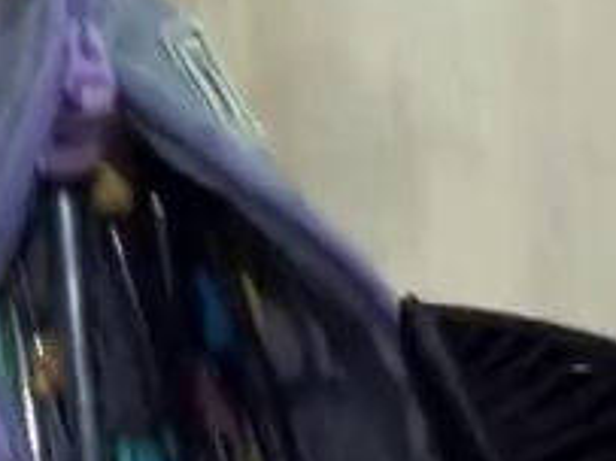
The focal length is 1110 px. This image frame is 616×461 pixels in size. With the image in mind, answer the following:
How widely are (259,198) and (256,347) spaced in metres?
0.060

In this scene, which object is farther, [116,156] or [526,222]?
[526,222]

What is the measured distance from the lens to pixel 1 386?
0.256 metres

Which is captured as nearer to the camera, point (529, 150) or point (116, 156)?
point (116, 156)

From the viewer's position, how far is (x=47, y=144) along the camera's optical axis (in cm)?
26.1

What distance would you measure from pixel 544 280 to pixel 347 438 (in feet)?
0.419

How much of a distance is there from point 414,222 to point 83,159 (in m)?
0.133

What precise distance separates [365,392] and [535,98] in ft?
0.518

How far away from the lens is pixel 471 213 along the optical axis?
15.06 inches

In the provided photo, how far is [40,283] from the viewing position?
0.310 metres

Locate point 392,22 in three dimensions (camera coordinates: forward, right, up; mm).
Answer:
(383, 28, 70)

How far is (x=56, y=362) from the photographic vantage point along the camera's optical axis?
310 millimetres

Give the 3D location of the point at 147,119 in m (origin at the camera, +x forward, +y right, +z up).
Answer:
(0.264, -0.039, 0.027)

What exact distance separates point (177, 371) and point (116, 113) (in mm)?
86

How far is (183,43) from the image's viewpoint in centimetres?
30.8

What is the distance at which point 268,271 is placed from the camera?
0.987 ft

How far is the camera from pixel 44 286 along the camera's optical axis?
1.016ft

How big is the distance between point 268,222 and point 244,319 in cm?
4.9

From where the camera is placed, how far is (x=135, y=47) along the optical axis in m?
0.279

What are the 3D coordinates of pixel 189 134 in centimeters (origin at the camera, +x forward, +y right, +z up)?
(26.4, -2.8, 2.3)
